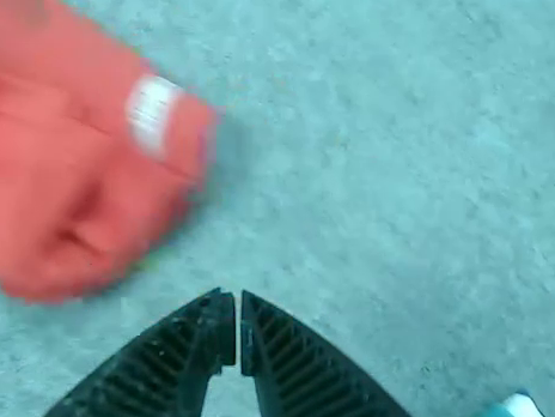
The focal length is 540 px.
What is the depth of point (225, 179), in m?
0.265
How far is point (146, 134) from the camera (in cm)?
23.7
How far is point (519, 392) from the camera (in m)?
0.298
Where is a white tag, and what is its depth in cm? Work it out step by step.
Position in the image: (152, 96)
Opposite edges: (140, 145), (159, 77)
Size in pixels = sqrt((159 - 140)^2 + (145 - 77)^2) = 71 px
Real size: about 3.3 cm
Distance = focal length * real size / size in pixels = 540 * 3.3 / 71 = 25.1 cm
